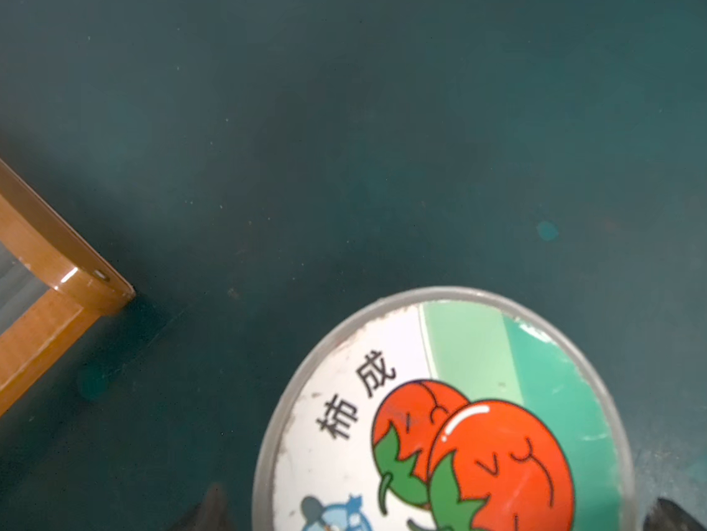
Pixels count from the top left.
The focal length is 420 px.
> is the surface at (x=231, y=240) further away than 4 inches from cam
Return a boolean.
True
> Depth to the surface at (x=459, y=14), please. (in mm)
228
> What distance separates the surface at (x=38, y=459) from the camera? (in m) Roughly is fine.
0.19
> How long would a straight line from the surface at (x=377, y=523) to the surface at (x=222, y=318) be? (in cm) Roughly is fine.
13
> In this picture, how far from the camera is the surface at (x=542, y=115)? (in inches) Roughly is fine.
8
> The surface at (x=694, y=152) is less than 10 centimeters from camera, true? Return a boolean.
False
